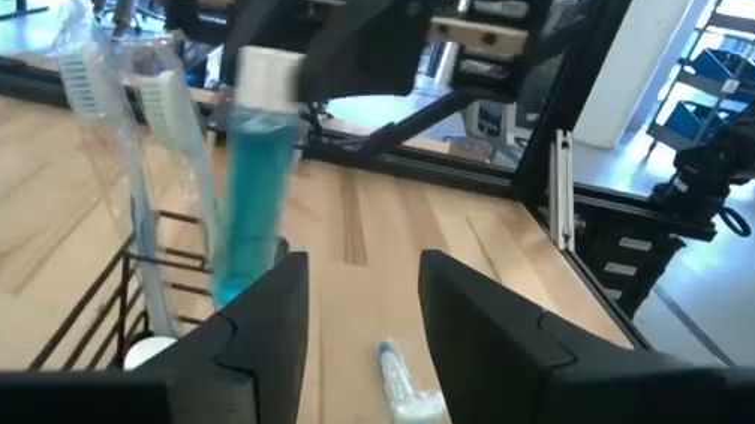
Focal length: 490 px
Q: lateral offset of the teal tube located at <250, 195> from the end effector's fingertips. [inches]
The off-center distance of the teal tube located at <250, 195> from the gripper centerline is 1.5 in to the left.
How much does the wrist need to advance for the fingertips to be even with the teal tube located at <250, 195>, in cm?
Depth-wise, along the approach, the teal tube located at <250, 195> lies in front of the fingers by 6.5 cm.
